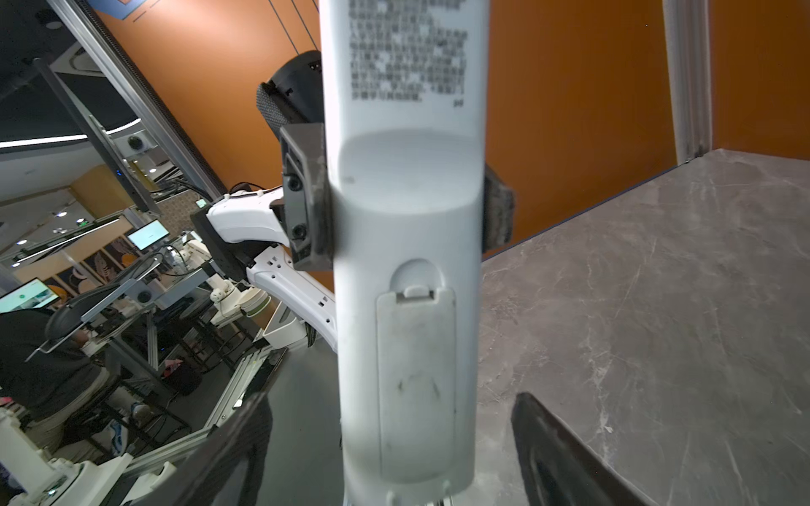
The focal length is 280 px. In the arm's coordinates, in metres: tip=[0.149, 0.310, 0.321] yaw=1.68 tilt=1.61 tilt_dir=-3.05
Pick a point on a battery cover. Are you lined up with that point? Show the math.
Battery cover: at (417, 385)
Where the gripper would land if it went straight down: (392, 406)
Gap right in the image ≈ 0.012 m
Gap up in the image ≈ -0.001 m
Image right, in the arm's axes = (cos(yaw), sin(yaw)) = (cos(1.68), sin(1.68)) = (-0.109, 0.994)
Image up, in the arm's axes = (-sin(yaw), cos(yaw)) = (-0.994, -0.109)
Move = gap right × image right + gap up × image up = 0.012 × (-0.109, 0.994) + (-0.001) × (-0.994, -0.109) = (0.000, 0.012) m
New position = tip + move = (0.149, 0.310) + (0.000, 0.012) = (0.149, 0.322) m
Distance to move = √(0.000² + 0.012²) = 0.012 m
Lined up (within 0.02 m)? 0.012 < 0.02, so yes
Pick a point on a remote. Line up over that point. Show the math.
Remote: at (407, 262)
Where the gripper would land if it went straight down: (392, 406)
Gap right in the image ≈ 0.025 m
Gap up in the image ≈ 0.009 m
Image right, in the arm's axes = (cos(yaw), sin(yaw)) = (cos(1.68), sin(1.68)) = (-0.109, 0.994)
Image up, in the arm's axes = (-sin(yaw), cos(yaw)) = (-0.994, -0.109)
Move = gap right × image right + gap up × image up = 0.025 × (-0.109, 0.994) + 0.009 × (-0.994, -0.109) = (-0.012, 0.024) m
New position = tip + move = (0.149, 0.310) + (-0.012, 0.024) = (0.137, 0.334) m
Distance to move = √((-0.012)² + 0.024²) = 0.027 m
Already lined up (within 0.02 m)? 0.027 ≥ 0.02, so no
